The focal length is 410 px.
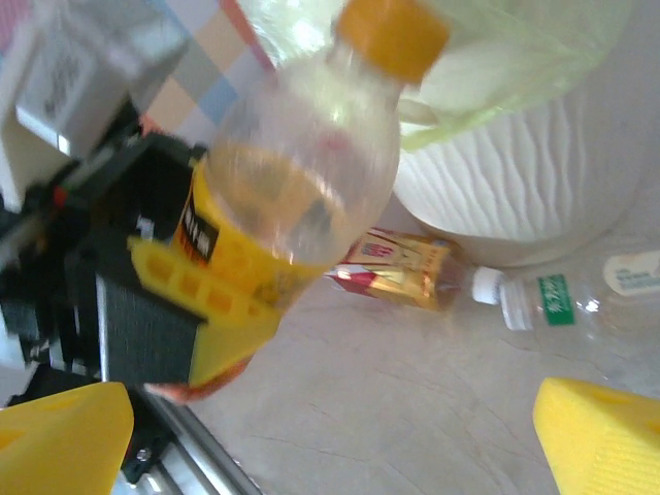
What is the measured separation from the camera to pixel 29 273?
0.447ft

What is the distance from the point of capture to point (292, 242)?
13.8 centimetres

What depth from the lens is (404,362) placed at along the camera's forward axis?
0.384 metres

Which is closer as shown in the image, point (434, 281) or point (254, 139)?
point (254, 139)

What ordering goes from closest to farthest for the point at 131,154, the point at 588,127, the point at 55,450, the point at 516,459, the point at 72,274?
the point at 55,450, the point at 72,274, the point at 131,154, the point at 588,127, the point at 516,459

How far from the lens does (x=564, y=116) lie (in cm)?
23.5

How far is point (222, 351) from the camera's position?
0.148m

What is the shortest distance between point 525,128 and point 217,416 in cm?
42.0

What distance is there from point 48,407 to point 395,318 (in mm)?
362

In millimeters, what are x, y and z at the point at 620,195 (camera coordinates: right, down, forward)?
(242, -44, 329)

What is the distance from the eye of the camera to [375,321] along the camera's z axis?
0.425 metres

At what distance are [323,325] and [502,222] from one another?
0.732 feet

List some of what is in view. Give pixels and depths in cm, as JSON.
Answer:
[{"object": "gold-and-red labelled bottle", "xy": [402, 273], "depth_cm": 36.5}, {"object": "orange cap", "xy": [392, 31], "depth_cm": 10.5}, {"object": "green label", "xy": [556, 300], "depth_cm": 30.2}]

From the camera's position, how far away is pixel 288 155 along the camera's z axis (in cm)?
12.7

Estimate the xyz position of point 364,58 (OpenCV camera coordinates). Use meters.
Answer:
(0.011, -0.053, 0.112)

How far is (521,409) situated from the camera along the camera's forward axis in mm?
316

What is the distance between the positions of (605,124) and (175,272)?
26.9 centimetres

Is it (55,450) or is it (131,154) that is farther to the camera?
(131,154)
